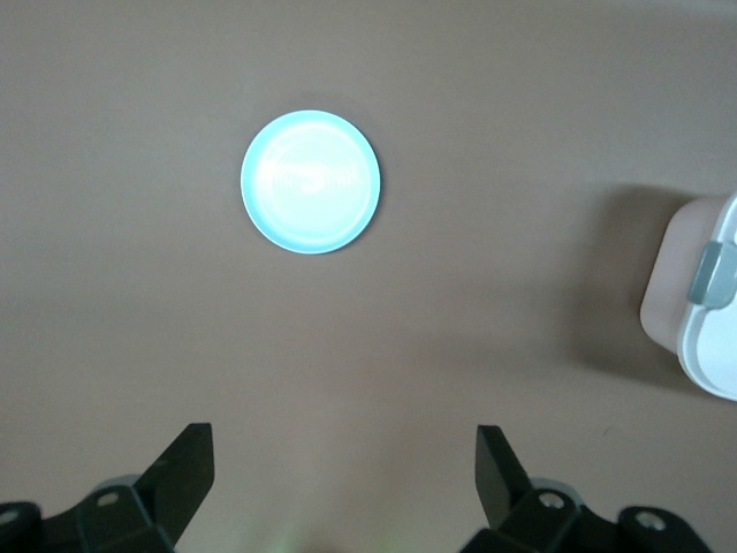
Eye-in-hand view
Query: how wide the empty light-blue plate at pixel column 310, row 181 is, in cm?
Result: about 18.7 cm
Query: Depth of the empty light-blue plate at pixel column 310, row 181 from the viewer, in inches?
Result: about 23.4 in
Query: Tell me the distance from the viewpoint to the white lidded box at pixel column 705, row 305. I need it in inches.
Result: about 17.3 in
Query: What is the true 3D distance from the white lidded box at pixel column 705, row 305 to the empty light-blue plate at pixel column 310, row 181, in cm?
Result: about 47.0 cm
